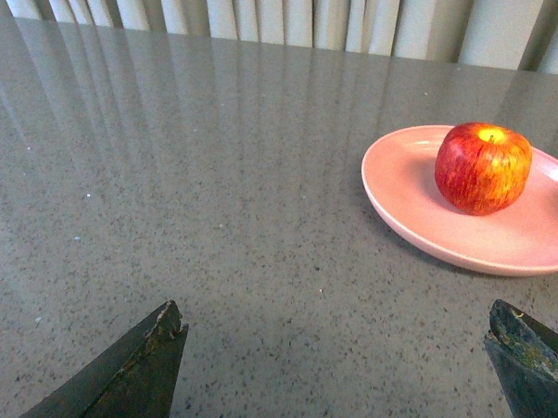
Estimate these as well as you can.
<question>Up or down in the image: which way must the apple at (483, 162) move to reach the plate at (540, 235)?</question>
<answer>down</answer>
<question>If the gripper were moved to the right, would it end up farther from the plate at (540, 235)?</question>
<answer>no</answer>
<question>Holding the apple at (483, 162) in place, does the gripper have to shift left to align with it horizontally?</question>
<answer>no</answer>
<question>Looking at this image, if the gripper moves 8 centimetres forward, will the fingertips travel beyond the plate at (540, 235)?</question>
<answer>no</answer>
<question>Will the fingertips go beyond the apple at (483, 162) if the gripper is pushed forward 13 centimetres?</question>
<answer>no</answer>
